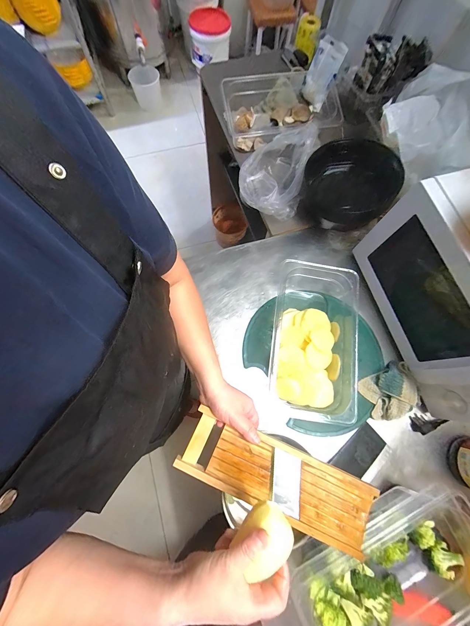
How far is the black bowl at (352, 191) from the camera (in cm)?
64.7
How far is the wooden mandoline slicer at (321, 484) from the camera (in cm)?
38.2
